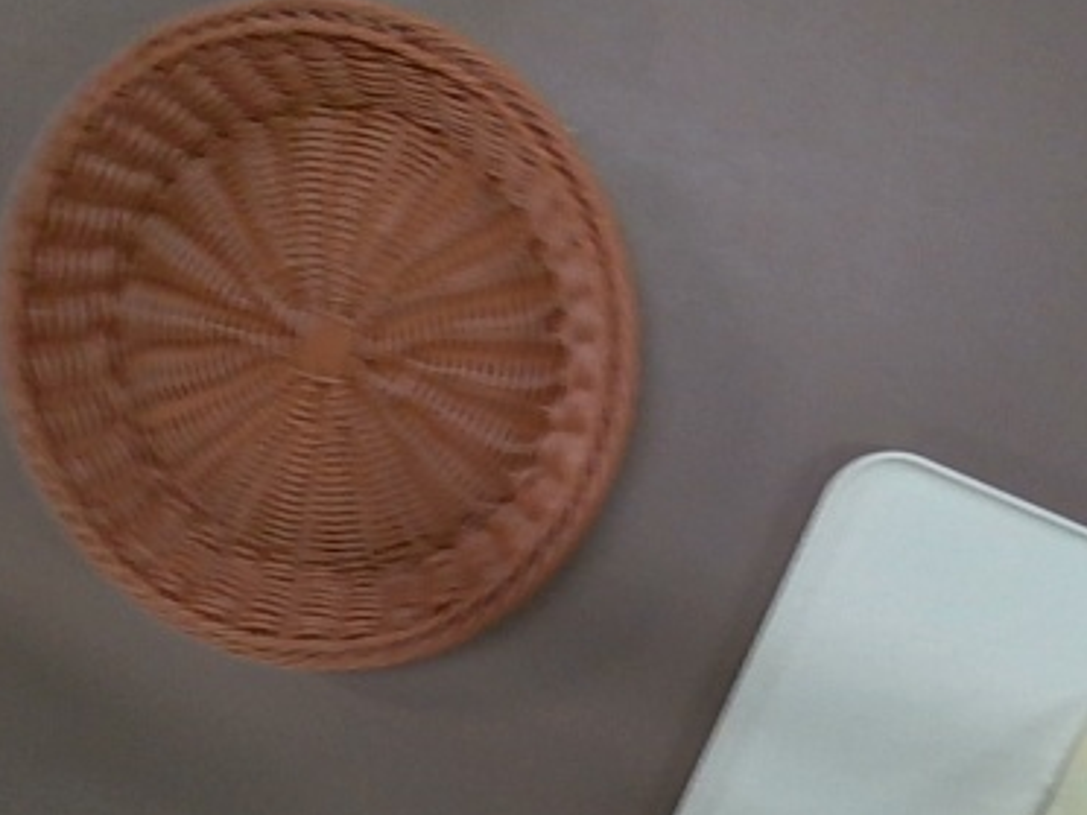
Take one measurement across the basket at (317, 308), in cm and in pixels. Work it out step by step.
True size ≈ 29.0 cm
Edge pixels: (1, 333), (635, 333)
Apparent size = 635 − 1 = 634 px
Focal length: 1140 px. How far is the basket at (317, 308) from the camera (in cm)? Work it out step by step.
Distance from the camera = focal length × true size / apparent size = 1140 × 29.0 / 634 = 52.1 cm
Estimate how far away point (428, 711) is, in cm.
58.7
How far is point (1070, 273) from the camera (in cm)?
51.7
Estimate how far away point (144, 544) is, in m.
0.543
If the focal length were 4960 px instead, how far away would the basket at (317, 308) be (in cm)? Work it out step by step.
Distance from the camera = focal length × true size / apparent size = 4960 × 29.0 / 634 = 226.9 cm
